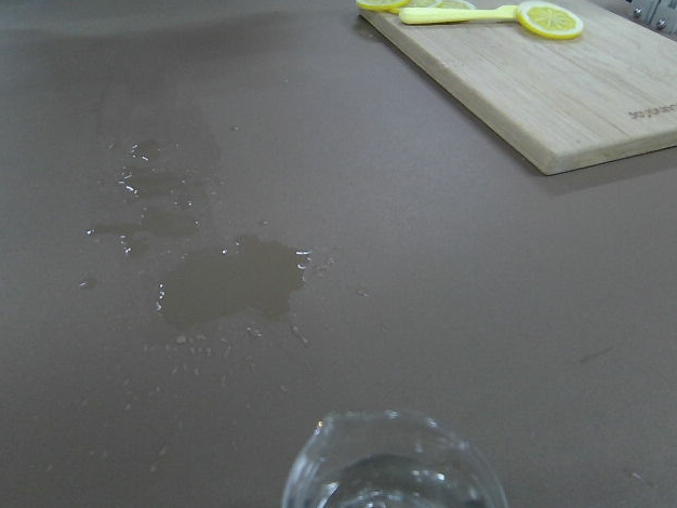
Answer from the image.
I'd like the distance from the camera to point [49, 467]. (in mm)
185 mm
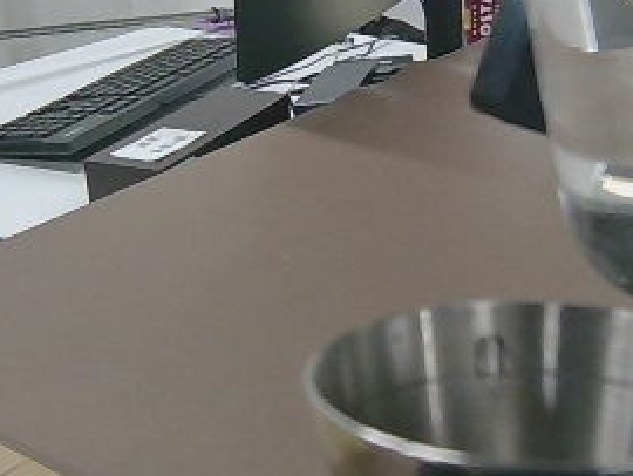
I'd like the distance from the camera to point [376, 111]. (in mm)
946 mm
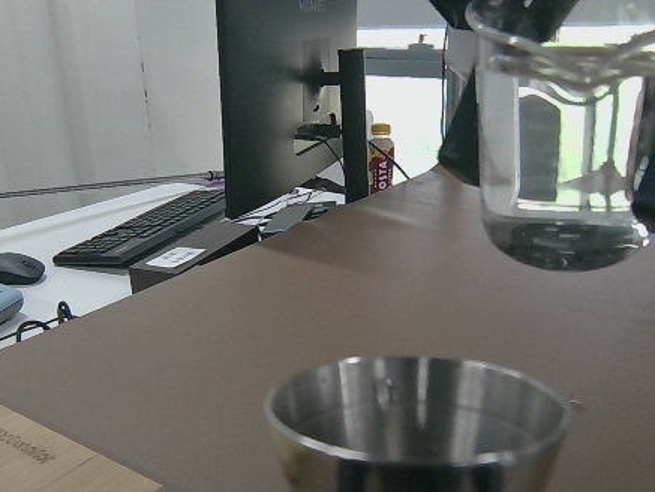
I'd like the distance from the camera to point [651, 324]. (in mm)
670 mm
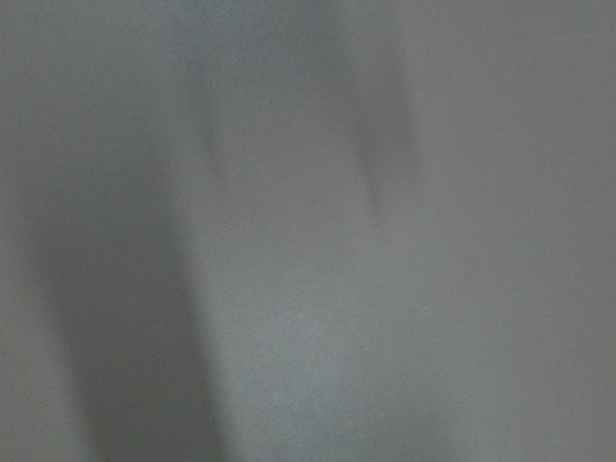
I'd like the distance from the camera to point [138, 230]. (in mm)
297 mm
